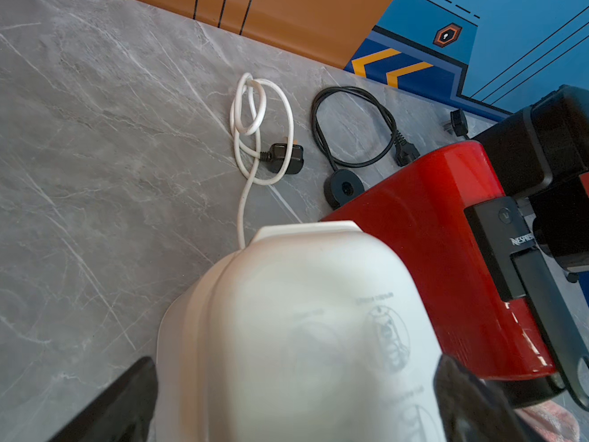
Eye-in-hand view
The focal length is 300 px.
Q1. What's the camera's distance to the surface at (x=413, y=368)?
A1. 4.8in

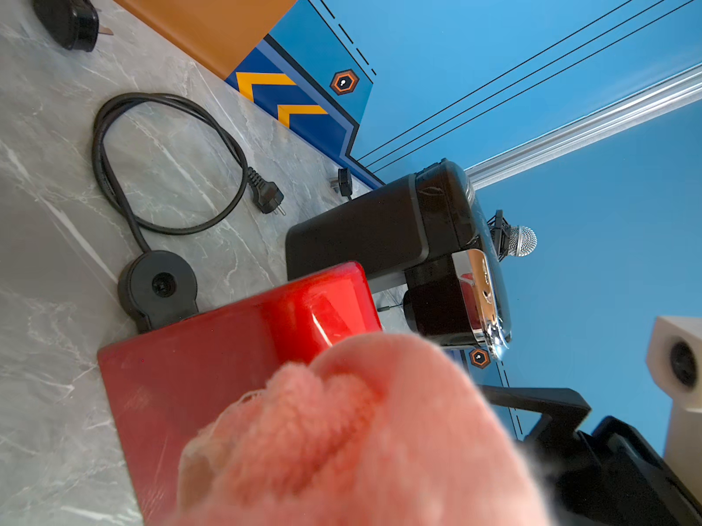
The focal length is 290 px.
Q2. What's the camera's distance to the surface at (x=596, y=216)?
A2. 26.6in

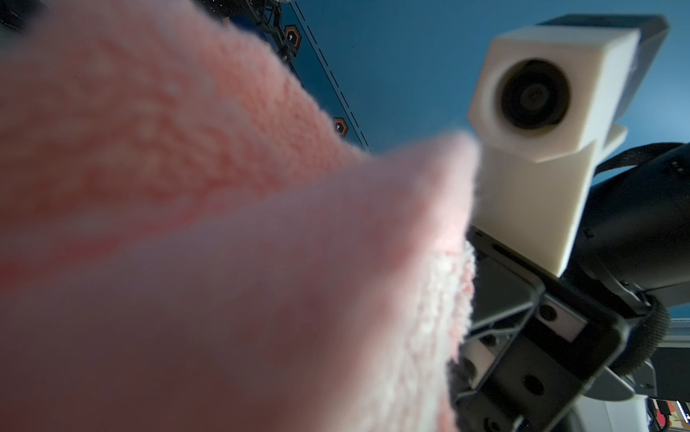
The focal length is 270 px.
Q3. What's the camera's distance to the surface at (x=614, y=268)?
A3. 5.7in

